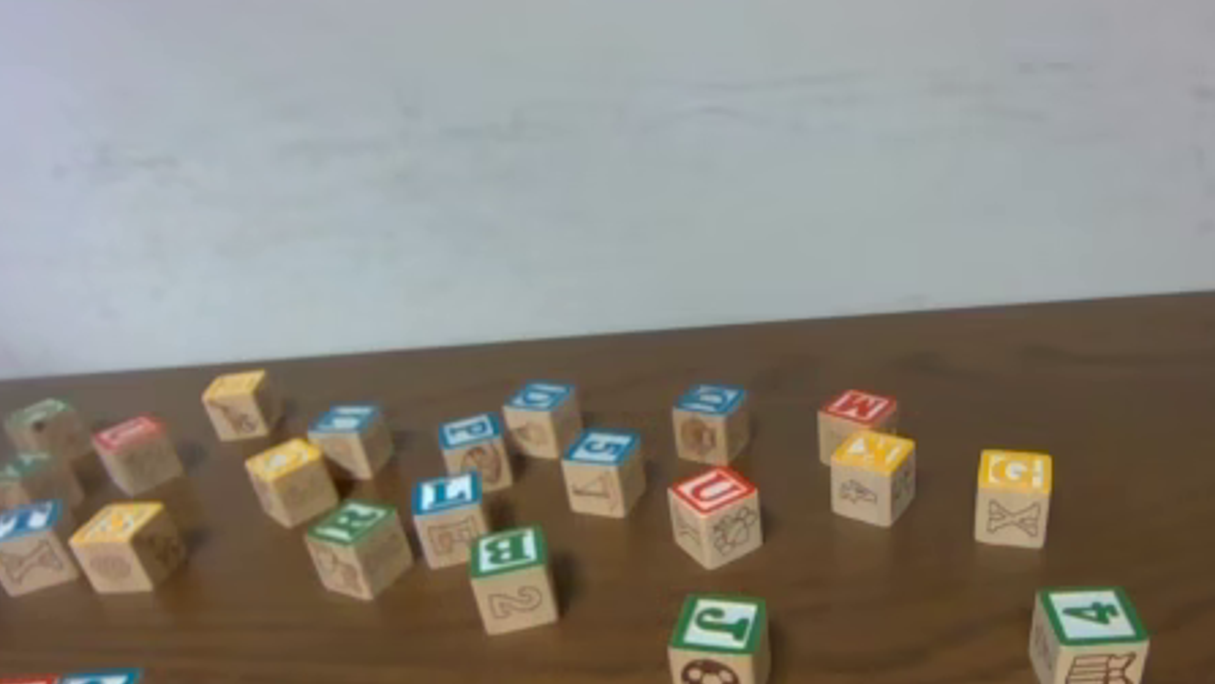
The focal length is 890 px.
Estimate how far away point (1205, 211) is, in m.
0.58
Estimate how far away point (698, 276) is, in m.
0.60
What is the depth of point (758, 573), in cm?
38.5
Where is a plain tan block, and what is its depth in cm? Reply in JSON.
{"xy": [129, 546], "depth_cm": 39.6}
